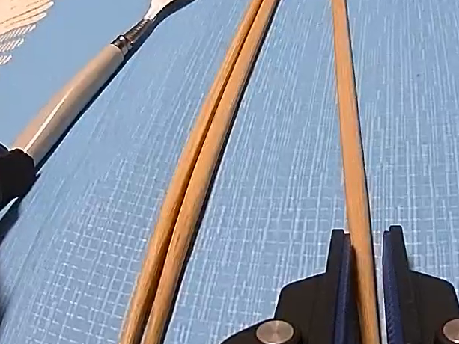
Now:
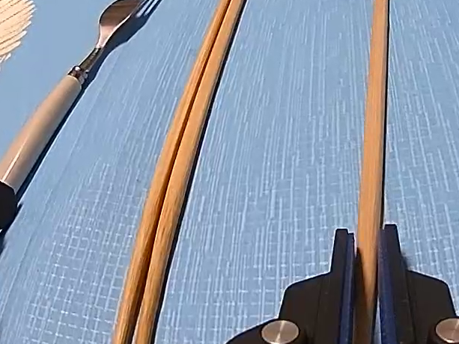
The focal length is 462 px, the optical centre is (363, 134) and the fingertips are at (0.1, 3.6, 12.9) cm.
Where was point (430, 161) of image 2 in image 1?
out of view
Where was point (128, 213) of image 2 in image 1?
[143, 215]
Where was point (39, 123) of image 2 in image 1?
[73, 92]
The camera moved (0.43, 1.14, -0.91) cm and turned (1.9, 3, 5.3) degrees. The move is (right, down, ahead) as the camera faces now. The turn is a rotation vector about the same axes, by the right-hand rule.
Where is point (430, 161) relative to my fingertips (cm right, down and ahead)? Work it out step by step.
In image 1: out of view, so can't triangulate
Depth: about 15.1 cm
Right of the camera = (x - centre x) * depth / focal length = (430 - 363) * 15.1 / 462 = 2.2 cm
Down from the camera = (y - centre y) * depth / focal length = (161 - 134) * 15.1 / 462 = 0.9 cm
Offset = (right, down, depth) - fingertips = (2.2, 0.9, 15.1) - (0.1, 3.6, 12.9) = (2.1, -2.7, 2.2) cm
Between the fingers? no
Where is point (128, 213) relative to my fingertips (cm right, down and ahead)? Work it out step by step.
In image 1: (143, 215)
Lens distortion: significant, but it mostly cancels in the depth
Corrected for the turn = (143, 215) rotated by (-1.9, -3, -5.3) degrees = (120, 255)
Parallax in y = 255 - 213 = 42 px
Pixels from centre = 255 - 134 = 121 px
Depth = (focal length * move down - pixels from centre * move ahead) / parallax = (462 * 1.14 - 121 * (-0.91)) / 42 = (526.68 - (-110.11)) / 42 = 636.79 / 42 = 15.2 cm
Right of the camera: about -8.7 cm
Down from the camera: about 2.9 cm
Offset = (right, down, depth) - fingertips = (-8.7, 2.9, 15.2) - (0.1, 3.6, 12.9) = (-8.8, -0.7, 2.3) cm
Between the fingers? no
